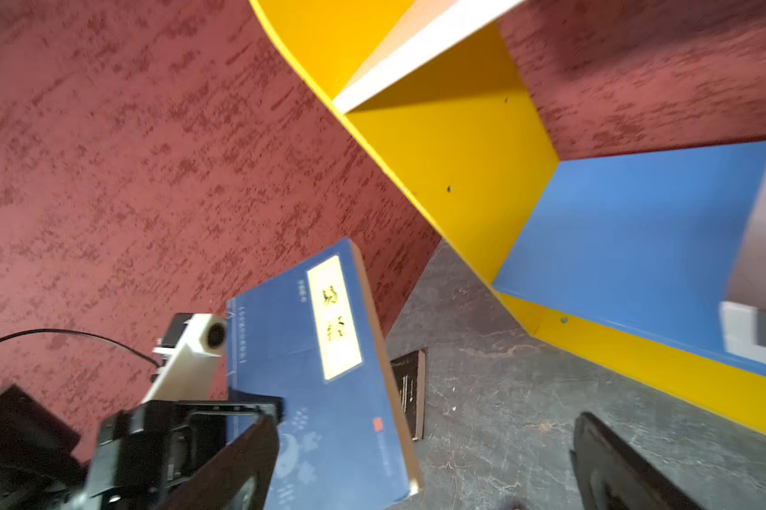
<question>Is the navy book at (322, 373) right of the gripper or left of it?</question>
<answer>Left</answer>
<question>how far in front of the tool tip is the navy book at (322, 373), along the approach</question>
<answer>Roughly 99 millimeters</answer>
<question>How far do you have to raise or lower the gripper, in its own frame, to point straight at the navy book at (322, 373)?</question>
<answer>76 millimeters down</answer>
